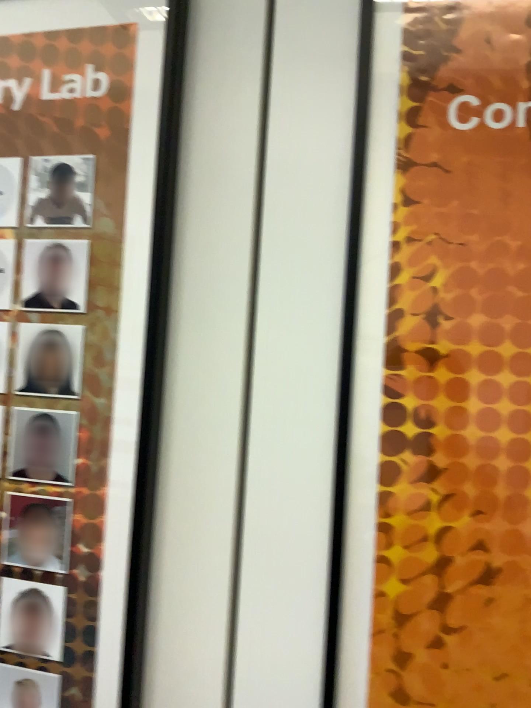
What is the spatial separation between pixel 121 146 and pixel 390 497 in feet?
1.45

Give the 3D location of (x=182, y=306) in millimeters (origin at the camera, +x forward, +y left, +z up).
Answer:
(611, 85, 41)

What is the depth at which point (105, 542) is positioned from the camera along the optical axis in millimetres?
588

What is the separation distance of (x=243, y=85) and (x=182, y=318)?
245 millimetres

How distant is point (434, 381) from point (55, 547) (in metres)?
0.41

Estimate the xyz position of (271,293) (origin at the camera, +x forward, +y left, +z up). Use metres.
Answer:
(0.59, -0.01, 0.05)

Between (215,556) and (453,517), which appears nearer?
(453,517)

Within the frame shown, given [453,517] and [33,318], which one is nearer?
[453,517]

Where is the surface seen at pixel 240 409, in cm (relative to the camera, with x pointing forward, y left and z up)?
(58, 2, -6)

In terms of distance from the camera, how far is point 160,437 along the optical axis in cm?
61

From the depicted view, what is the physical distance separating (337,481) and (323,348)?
0.13 meters

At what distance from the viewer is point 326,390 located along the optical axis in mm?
564

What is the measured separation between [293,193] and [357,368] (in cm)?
19

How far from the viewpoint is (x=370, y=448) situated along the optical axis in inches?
21.0

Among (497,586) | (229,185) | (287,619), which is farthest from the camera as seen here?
(229,185)

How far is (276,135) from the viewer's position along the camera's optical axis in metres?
0.60

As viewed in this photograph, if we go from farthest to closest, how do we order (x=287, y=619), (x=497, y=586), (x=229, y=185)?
(x=229, y=185), (x=287, y=619), (x=497, y=586)

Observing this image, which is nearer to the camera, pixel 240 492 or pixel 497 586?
pixel 497 586

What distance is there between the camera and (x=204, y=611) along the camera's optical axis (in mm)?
583

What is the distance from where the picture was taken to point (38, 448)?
62cm

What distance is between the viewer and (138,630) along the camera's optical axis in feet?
1.92

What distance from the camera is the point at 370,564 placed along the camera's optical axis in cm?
53

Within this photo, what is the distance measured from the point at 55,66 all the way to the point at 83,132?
3.3 inches
